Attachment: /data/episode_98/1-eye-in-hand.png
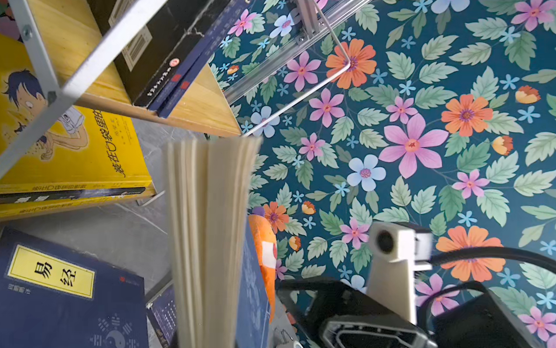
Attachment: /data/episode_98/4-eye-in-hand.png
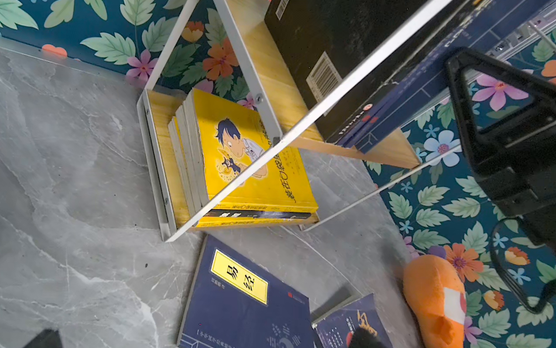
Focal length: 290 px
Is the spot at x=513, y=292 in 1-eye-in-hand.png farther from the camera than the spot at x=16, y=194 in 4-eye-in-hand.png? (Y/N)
Y

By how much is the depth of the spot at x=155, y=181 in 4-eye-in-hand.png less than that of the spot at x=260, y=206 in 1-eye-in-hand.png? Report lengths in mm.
547 mm

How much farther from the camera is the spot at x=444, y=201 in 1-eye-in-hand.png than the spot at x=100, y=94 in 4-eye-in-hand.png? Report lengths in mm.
437 mm

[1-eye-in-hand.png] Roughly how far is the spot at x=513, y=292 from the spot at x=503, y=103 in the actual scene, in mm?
About 384 mm

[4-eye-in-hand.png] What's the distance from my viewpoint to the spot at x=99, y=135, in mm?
About 335 mm

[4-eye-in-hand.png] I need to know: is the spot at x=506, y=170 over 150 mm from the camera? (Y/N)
Y

